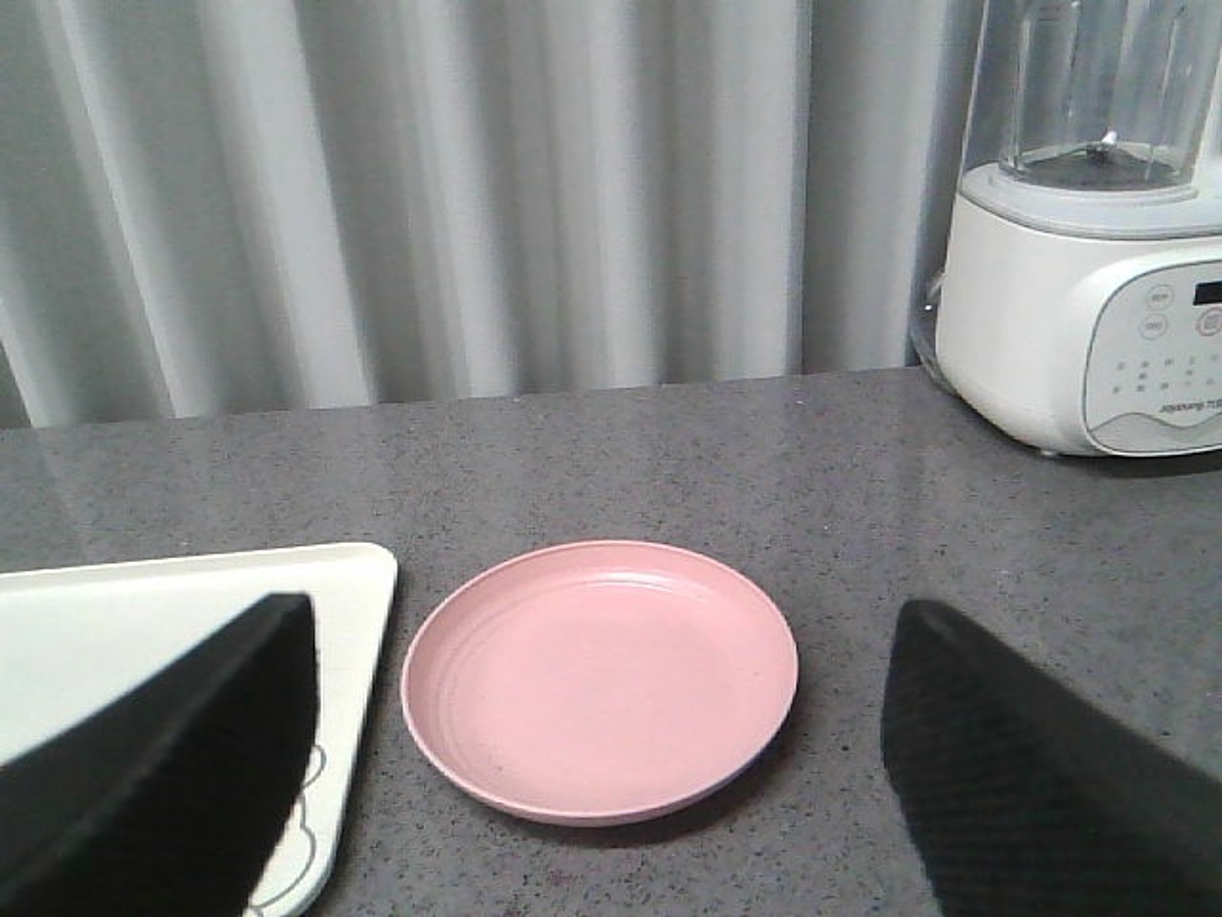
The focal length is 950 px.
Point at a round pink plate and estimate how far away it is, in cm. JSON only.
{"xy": [596, 682], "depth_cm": 48.8}
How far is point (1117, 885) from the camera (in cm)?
7.4
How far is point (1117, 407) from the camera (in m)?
0.610
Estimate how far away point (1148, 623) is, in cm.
51.4
